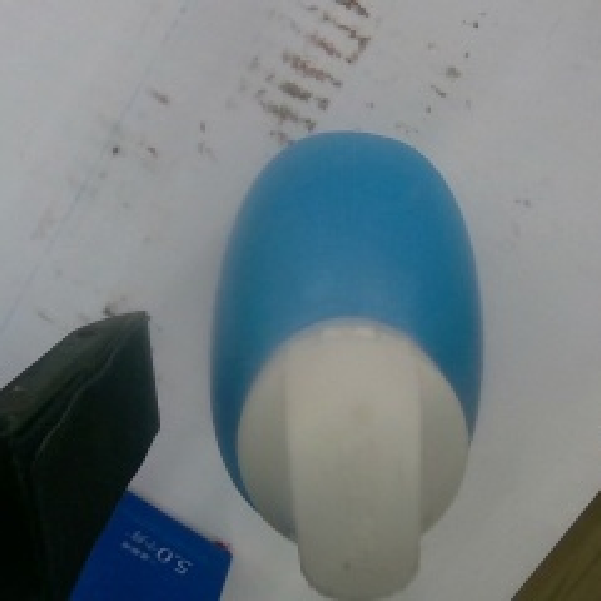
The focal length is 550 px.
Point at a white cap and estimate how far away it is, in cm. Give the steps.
Pixel: (351, 424)
Endpoints: (282, 348), (420, 540)
Size in pixels = sqrt((420 - 282)^2 + (540 - 348)^2) = 236 px
Actual size: about 3.1 cm
Depth = focal length * actual size / size in pixels = 550 * 3.1 / 236 = 7.2 cm
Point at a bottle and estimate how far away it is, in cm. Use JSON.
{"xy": [349, 321], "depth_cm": 7.9}
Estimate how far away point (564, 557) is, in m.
0.426
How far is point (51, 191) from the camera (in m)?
0.253
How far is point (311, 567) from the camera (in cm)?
6.8
